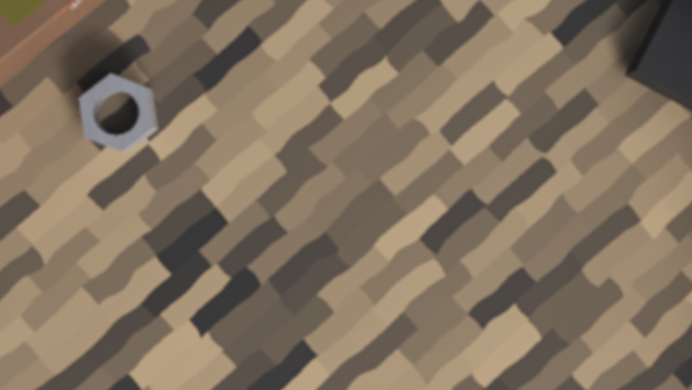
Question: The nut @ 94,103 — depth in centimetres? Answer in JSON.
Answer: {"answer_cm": 66.3}

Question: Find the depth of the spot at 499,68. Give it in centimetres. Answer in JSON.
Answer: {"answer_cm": 67.4}

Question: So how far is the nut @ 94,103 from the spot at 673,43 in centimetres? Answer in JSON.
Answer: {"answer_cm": 21.9}

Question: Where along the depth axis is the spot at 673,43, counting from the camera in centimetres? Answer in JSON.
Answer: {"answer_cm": 65.8}

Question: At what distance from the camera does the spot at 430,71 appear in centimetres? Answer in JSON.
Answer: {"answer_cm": 67.5}

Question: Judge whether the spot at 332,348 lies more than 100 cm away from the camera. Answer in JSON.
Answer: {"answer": false}

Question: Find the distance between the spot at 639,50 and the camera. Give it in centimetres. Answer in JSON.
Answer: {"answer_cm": 66.2}

